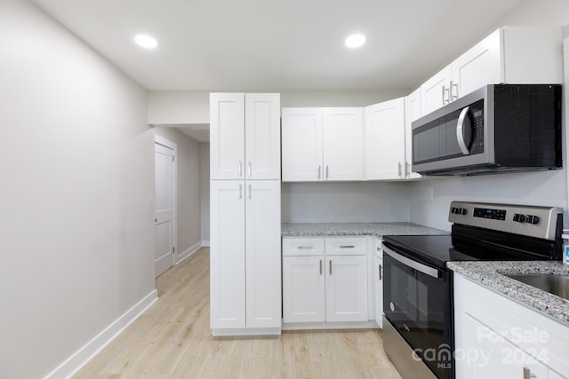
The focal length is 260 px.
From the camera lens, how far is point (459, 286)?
1.30 meters

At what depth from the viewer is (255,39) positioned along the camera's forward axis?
2.01 m

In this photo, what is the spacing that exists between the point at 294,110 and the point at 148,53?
1376 millimetres

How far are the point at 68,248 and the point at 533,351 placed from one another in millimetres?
2619

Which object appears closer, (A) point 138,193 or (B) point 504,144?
(B) point 504,144

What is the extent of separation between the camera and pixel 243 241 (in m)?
2.35

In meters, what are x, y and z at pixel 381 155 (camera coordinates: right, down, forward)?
(0.96, -0.33, 2.56)

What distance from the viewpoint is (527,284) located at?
3.61 feet

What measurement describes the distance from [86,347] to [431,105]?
10.7ft

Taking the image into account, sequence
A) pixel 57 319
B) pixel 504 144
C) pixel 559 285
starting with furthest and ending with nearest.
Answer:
pixel 57 319
pixel 504 144
pixel 559 285

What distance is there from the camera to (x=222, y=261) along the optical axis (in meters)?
2.34

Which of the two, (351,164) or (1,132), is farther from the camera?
(351,164)

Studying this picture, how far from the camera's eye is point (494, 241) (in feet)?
5.26

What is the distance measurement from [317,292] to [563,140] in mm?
1968

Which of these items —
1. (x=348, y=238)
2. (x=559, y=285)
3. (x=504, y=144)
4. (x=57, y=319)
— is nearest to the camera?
(x=559, y=285)

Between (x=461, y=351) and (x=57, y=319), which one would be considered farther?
(x=57, y=319)

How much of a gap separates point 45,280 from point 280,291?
5.55 ft

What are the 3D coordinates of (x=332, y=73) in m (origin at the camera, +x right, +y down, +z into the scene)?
(0.48, -1.15, 2.57)

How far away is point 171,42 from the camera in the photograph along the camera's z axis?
6.69 feet

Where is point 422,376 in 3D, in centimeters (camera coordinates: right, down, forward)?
(81, 110, 153)

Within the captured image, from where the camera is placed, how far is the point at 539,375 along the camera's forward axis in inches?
34.8

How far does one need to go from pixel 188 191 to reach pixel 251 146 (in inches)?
132

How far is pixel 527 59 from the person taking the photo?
4.45 feet
